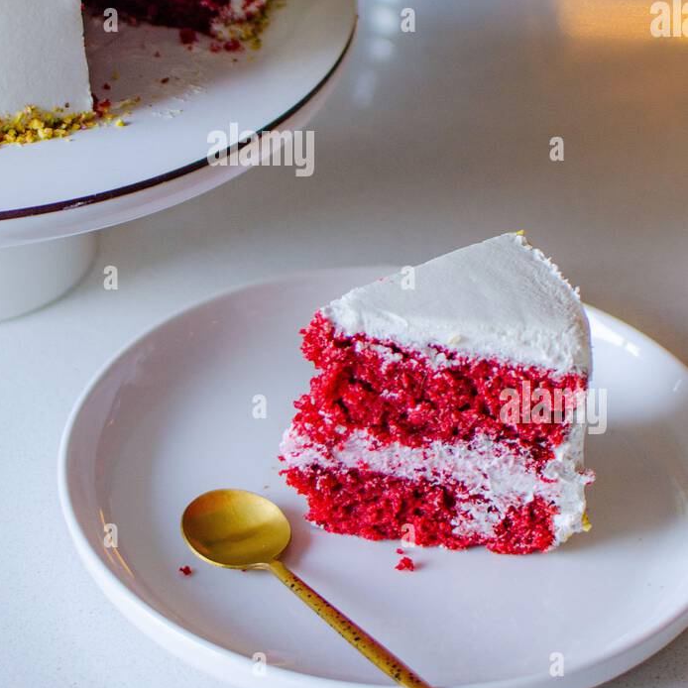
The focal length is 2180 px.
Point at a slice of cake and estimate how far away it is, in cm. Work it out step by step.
Position in the image: (447, 404)
Edge pixels: (334, 528), (563, 278)
Span in pixels = √((563 - 334)² + (528 - 278)²) = 339 px
Actual span ≈ 11.0 cm
Distance from the camera = focal length × actual span / span in pixels = 2180 × 11.0 / 339 = 70.7 cm
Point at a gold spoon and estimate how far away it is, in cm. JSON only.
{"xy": [261, 549], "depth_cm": 70.3}
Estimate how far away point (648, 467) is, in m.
0.731
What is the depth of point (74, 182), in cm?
74.6
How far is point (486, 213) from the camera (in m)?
0.892
